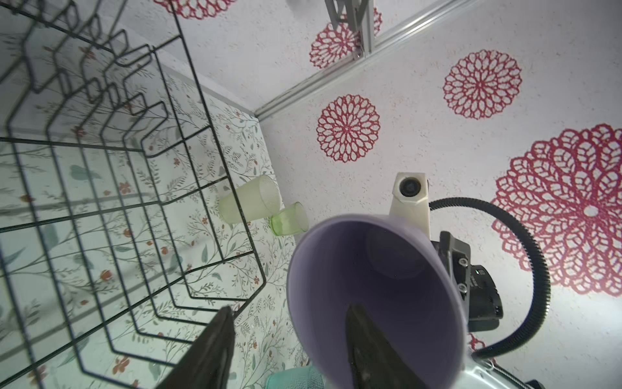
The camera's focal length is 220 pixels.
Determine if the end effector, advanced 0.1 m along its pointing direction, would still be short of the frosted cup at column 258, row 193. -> yep
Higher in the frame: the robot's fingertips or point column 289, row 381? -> the robot's fingertips
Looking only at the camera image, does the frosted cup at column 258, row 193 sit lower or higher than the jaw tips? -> higher
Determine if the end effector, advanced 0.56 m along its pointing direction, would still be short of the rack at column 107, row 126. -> nope
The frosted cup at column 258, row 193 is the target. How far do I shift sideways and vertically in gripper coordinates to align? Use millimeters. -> left by 61 mm, down by 96 mm
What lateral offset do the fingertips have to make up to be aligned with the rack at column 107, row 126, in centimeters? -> left by 26.1 cm
